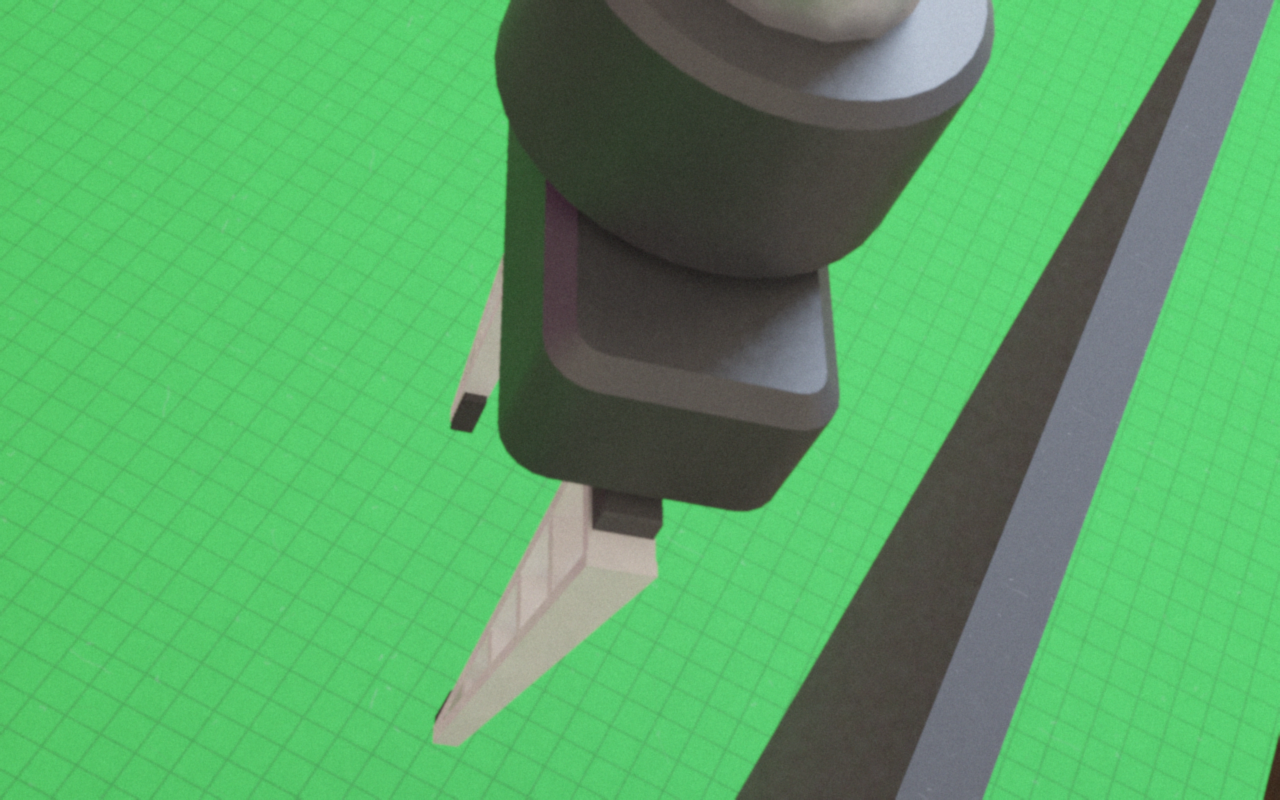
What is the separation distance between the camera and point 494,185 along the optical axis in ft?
5.672

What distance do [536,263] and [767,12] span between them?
5.7 centimetres

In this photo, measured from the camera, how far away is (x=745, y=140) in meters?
0.280

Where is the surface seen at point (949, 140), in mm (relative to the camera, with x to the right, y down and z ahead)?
(307, -258, 1910)

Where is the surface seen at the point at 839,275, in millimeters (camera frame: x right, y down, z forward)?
(182, -114, 1758)

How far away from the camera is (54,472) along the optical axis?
1441mm

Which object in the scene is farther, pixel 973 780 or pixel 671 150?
pixel 973 780

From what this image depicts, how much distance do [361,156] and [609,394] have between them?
4.780 ft

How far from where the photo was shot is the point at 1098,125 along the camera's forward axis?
6.488 ft

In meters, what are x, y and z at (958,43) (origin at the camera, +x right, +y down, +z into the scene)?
(0.049, -0.055, 0.295)

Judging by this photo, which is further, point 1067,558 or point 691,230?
point 1067,558

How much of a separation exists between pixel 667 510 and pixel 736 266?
125.0 centimetres

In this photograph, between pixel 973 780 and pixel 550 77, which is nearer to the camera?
pixel 550 77

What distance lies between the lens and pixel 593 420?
0.299 metres

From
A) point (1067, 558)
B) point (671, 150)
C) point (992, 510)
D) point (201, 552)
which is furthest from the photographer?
point (201, 552)

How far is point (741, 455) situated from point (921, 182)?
1591mm

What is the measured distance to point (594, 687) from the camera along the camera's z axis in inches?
56.41

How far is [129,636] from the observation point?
1372 mm

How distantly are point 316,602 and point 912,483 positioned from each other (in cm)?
51.7

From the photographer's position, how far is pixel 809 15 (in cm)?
28.0

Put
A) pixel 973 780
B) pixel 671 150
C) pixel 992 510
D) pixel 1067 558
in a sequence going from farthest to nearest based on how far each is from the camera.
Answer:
pixel 992 510, pixel 1067 558, pixel 973 780, pixel 671 150

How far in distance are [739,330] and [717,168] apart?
0.030 meters

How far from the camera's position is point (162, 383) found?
4.964ft
